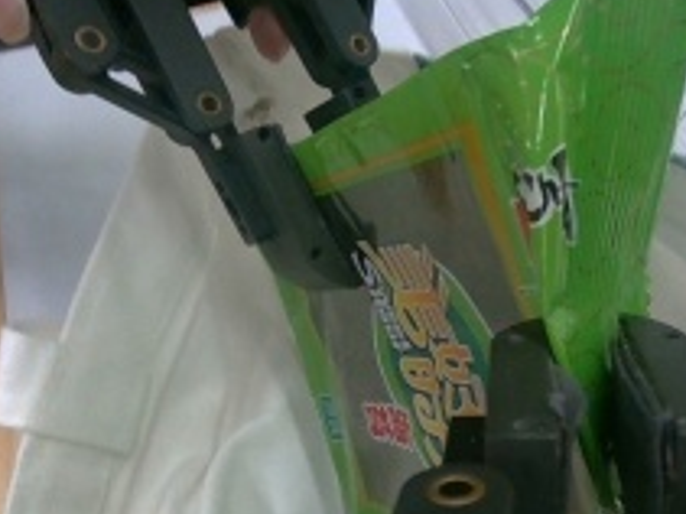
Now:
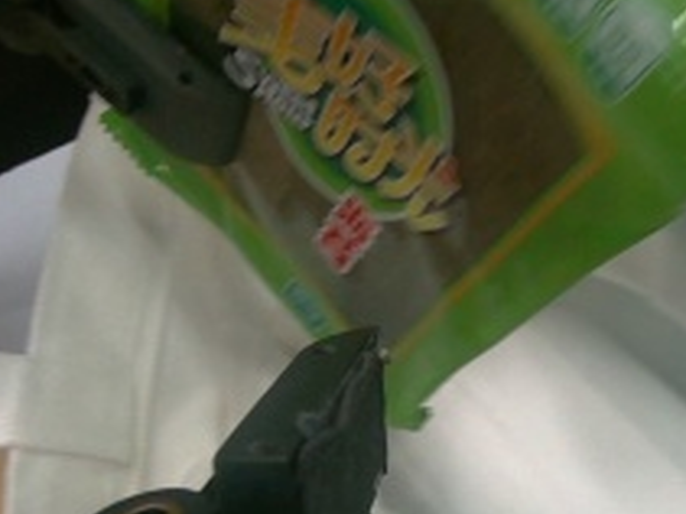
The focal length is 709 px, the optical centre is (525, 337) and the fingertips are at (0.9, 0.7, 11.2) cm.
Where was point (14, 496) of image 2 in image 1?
[18, 479]
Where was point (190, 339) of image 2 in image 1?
[210, 336]
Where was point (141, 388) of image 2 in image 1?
[155, 384]
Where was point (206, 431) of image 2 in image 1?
[201, 428]
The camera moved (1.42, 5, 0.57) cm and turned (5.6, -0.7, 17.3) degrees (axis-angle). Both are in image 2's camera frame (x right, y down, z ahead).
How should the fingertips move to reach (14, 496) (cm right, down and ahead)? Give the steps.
Match in image 1: (18, 479)
Lens distortion: small
Without the rotation = (18, 479) rotated by (-5.6, 0.7, -17.3) degrees = (90, 699)
Disparity in y = 699 - 496 = 203 px
Pixels from centre = 699 - 337 = 362 px
Depth = (focal length * move down - pixels from centre * move ahead) / disparity = (709 * 5 - 362 * 0.57) / 203 = (3545 - 206.34) / 203 = 3338.66 / 203 = 16.4 cm
Right of the camera ~ -12.0 cm
Down from the camera ~ 3.7 cm
Offset = (right, down, depth) - fingertips = (-12.0, 3.7, 16.4) - (0.9, 0.7, 11.2) = (-12.9, 3.0, 5.2) cm
Between the fingers? no
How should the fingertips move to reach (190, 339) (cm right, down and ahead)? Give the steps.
Match in image 1: (210, 336)
Lens distortion: small
Without the rotation = (210, 336) rotated by (-5.6, 0.7, -17.3) degrees = (241, 498)
Disparity in y = 498 - 339 = 159 px
Pixels from centre = 498 - 337 = 161 px
Depth = (focal length * move down - pixels from centre * move ahead) / disparity = (709 * 5 - 161 * 0.57) / 159 = (3545 - 91.77) / 159 = 3453.23 / 159 = 21.7 cm
Right of the camera = (x - centre x) * depth / focal length = (190 - 525) * 21.7 / 709 = -10.3 cm
Down from the camera = (y - centre y) * depth / focal length = (339 - 337) * 21.7 / 709 = 0.1 cm
Offset = (right, down, depth) - fingertips = (-10.3, 0.1, 21.7) - (0.9, 0.7, 11.2) = (-11.2, -0.6, 10.5) cm
Between the fingers? no
